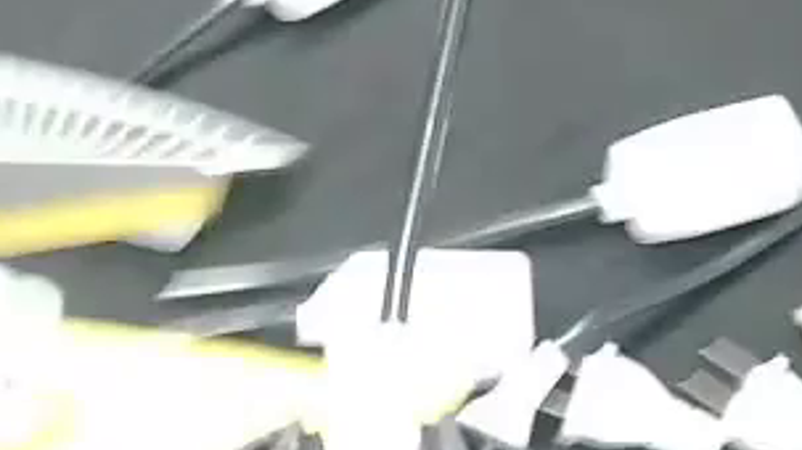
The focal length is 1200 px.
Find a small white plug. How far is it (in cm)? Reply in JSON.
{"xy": [623, 406], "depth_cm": 31.0}
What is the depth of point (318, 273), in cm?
32.3
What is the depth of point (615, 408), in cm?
31.0
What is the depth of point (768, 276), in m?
0.335
